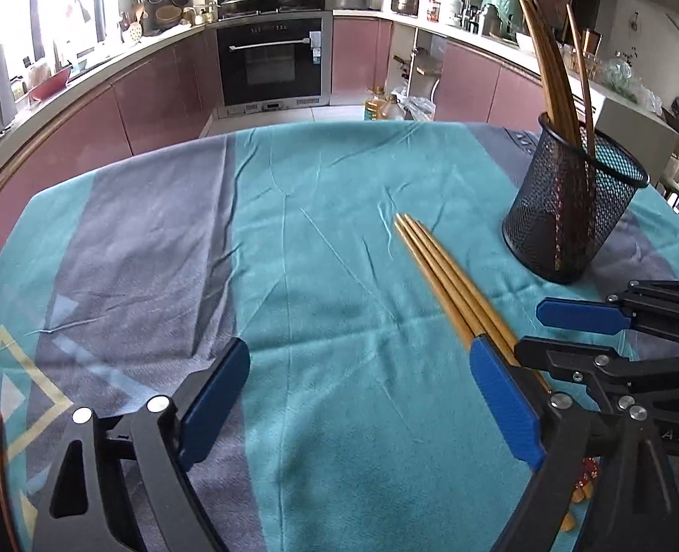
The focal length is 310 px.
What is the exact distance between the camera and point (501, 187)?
249 mm

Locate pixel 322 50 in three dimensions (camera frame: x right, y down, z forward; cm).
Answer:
(-15.3, -162.4, 178.1)

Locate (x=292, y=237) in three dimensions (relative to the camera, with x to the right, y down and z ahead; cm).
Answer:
(-3.2, -2.6, 20.5)

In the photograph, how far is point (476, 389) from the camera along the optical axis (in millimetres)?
139

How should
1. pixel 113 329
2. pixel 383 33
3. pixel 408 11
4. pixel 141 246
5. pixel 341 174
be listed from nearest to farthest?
pixel 113 329
pixel 141 246
pixel 341 174
pixel 408 11
pixel 383 33

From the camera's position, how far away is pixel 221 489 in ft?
0.347

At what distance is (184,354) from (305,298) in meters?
0.077

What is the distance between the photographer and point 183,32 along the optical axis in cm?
115.0

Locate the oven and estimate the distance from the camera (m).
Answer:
(271, 59), 1.768 m

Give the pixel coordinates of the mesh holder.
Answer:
(569, 213)

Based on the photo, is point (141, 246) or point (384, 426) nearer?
point (384, 426)

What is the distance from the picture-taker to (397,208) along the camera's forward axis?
0.746ft

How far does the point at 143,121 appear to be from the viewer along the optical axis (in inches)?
35.56

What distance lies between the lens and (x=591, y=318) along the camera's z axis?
12.8 centimetres

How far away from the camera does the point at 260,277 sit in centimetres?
18.3

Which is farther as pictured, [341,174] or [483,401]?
[341,174]

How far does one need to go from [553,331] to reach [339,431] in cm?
14.3

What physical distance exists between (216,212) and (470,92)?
44.70 inches

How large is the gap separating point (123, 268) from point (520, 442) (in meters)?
0.243
